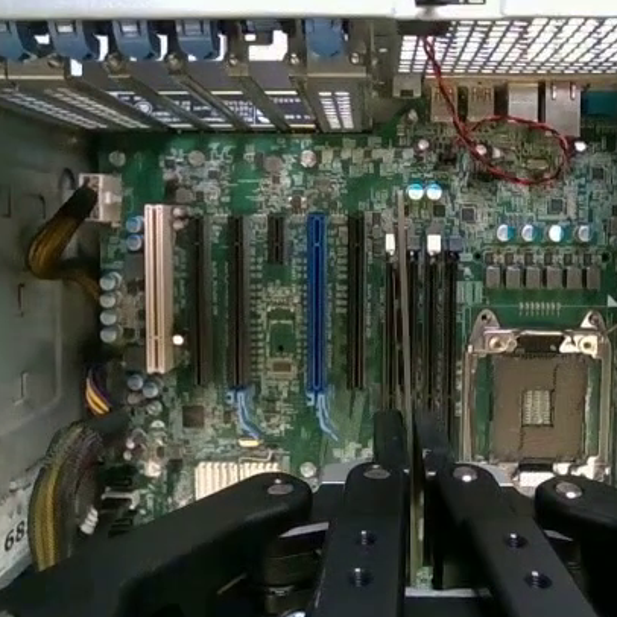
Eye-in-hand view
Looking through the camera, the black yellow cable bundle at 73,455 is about 24.2 centimetres away.
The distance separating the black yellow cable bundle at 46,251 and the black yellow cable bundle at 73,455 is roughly 8.5 centimetres.
